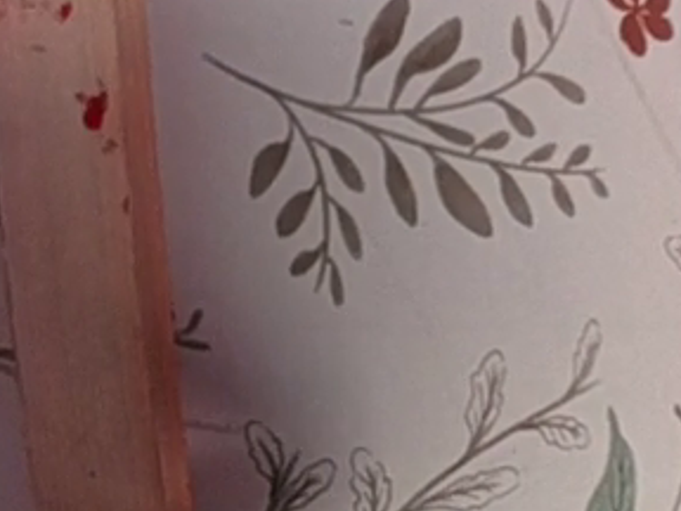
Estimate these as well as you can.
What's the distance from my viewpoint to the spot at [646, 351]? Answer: Estimated at 5.3 in.
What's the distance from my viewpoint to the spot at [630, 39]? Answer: Estimated at 5.2 in.
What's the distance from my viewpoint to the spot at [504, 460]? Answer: Estimated at 5.0 in.
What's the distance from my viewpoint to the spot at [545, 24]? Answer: Estimated at 5.0 in.
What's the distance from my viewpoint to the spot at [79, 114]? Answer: Estimated at 3.4 in.
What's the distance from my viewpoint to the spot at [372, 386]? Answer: Estimated at 4.7 in.
